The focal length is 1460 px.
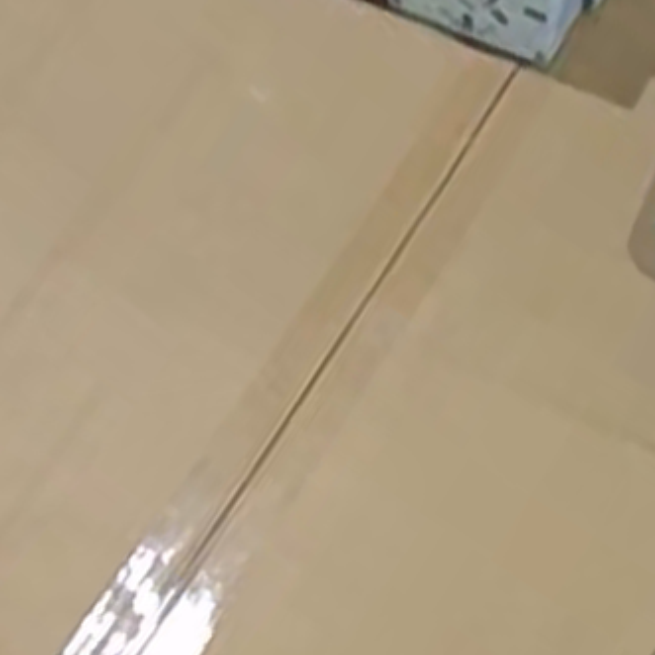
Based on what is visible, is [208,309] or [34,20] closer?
[208,309]

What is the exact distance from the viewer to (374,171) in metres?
0.68

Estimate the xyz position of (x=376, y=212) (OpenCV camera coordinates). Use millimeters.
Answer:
(23, -51, 664)

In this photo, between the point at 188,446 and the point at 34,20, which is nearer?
the point at 188,446

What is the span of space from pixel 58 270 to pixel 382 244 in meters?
0.15

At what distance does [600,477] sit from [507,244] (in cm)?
11.1

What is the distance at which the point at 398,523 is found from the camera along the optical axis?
1.934ft

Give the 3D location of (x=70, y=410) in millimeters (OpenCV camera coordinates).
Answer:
(-110, 36, 637)

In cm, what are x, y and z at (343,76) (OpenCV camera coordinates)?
(0.8, -12.0, 71.9)

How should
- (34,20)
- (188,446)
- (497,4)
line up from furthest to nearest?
(34,20), (497,4), (188,446)

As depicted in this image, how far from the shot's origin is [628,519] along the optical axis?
60.4cm

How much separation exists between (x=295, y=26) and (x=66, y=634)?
32.8cm

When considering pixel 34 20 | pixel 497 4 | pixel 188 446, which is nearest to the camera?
pixel 188 446

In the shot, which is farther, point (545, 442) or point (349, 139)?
point (349, 139)

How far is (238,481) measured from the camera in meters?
0.60

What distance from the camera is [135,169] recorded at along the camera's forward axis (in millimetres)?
711

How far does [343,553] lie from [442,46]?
0.27 metres

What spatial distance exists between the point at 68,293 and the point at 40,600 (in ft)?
0.50

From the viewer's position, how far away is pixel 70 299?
670 millimetres

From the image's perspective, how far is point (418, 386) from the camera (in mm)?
609

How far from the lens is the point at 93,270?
2.225ft

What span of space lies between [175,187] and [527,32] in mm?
180

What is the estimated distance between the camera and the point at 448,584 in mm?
584
